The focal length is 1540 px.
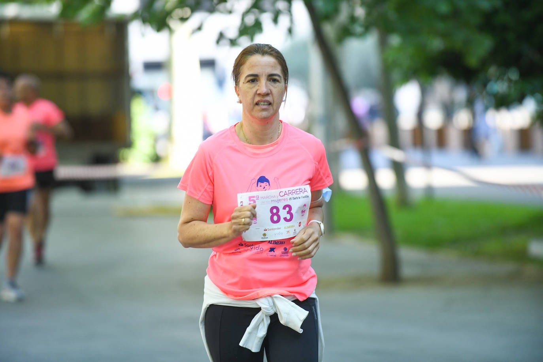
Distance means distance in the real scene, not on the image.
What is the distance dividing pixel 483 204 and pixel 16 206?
1619 centimetres

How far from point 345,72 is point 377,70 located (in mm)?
4187

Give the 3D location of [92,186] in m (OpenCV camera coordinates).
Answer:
(-4.10, 0.13, 35.19)

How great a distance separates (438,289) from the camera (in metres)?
15.4

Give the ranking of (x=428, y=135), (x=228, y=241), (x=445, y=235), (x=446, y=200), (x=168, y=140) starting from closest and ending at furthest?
(x=228, y=241), (x=445, y=235), (x=446, y=200), (x=168, y=140), (x=428, y=135)

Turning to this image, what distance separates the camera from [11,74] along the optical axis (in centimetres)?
3325

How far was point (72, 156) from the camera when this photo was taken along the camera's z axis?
114 feet

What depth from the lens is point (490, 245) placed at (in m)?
20.8

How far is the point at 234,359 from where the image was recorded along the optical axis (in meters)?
6.15

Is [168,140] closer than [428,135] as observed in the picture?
Yes

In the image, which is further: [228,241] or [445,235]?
[445,235]

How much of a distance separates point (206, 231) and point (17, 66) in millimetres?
28331

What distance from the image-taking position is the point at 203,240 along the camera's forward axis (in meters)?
6.02

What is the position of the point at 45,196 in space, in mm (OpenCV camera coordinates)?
(-2777, 192, 18875)

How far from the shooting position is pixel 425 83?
837 inches

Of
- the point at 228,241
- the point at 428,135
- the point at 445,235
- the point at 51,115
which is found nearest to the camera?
the point at 228,241

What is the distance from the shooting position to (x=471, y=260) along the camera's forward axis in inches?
736

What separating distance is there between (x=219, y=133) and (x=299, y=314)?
0.81 m

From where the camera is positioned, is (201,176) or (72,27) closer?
(201,176)

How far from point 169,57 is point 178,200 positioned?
53.6 feet

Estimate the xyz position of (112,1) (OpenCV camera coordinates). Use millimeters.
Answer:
(-1476, -1659, 14234)

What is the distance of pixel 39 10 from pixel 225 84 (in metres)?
42.6

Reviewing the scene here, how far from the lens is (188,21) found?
45.7 ft
